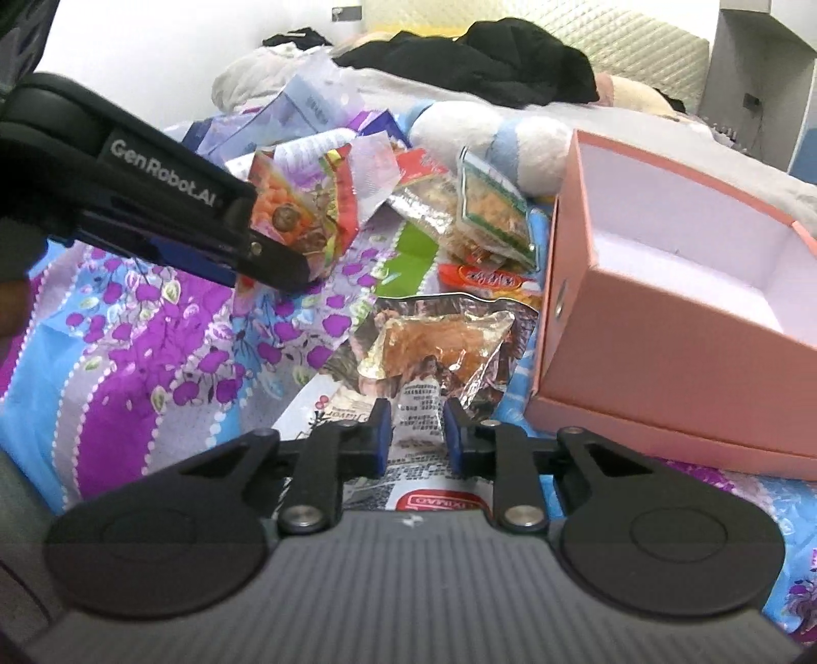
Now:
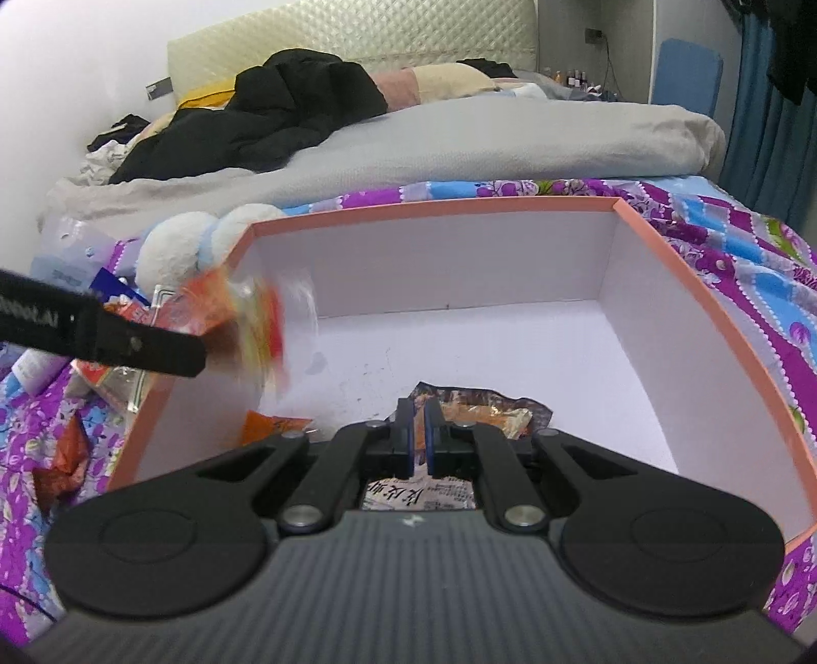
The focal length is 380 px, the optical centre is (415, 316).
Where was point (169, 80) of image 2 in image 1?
[359, 9]
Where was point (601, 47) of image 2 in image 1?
[755, 115]
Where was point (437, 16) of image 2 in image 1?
[625, 37]
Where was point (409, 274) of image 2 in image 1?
[665, 216]
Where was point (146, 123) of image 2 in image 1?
[325, 39]
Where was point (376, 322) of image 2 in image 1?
[629, 243]
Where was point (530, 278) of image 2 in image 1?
[731, 253]
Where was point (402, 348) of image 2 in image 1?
[651, 265]
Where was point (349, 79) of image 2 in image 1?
[576, 64]
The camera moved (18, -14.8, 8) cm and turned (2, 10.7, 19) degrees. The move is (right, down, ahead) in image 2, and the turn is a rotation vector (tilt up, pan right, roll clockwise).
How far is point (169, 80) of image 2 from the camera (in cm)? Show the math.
Match in image 1: (359, 9)
Lens distortion: too large to triangulate
Estimated depth ≈ 137.2 cm
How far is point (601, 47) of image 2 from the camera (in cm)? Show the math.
Match in image 1: (755, 115)
Lens distortion: too large to triangulate
Estimated depth ≈ 143.6 cm
